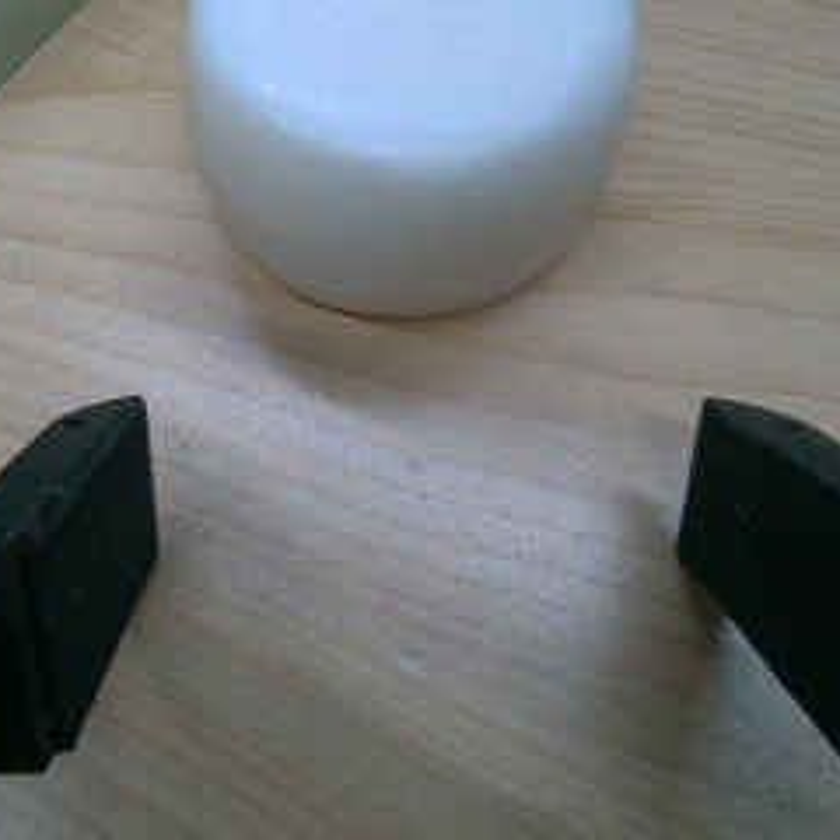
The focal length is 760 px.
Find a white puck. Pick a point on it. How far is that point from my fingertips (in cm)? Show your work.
Where the fingertips would meet: at (416, 464), depth ~ 11.2 cm
White puck: at (411, 148), depth ~ 9.4 cm
Ahead = object depth - fingertip depth = 9.4 - 11.2 = -1.8 cm
Right of the fingertips ~ -0.2 cm
Down from the fingertips ~ -4.0 cm
Straight-line distance = sqrt(ahead**2 + right**2 + down**2) = sqrt((-1.8)**2 + (-0.2)**2 + (-4.0)**2) = 4.4 cm
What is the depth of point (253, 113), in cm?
9.7
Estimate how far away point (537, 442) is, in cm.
11.3
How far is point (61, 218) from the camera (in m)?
0.133
